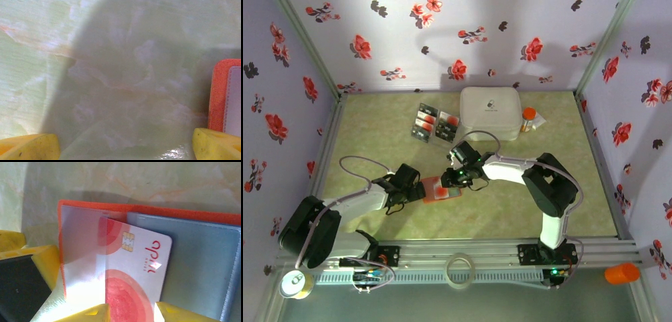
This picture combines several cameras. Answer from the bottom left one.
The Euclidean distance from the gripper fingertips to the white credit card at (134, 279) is 3 centimeters.
